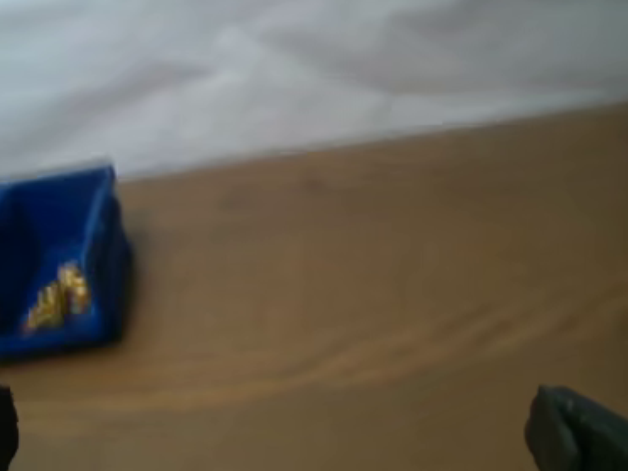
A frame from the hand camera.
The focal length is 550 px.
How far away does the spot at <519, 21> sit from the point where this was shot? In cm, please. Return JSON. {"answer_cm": 58.9}
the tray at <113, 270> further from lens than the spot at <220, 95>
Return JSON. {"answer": false}
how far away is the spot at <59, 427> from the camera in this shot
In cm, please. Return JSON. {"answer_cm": 35.4}
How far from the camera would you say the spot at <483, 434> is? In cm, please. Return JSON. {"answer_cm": 33.0}
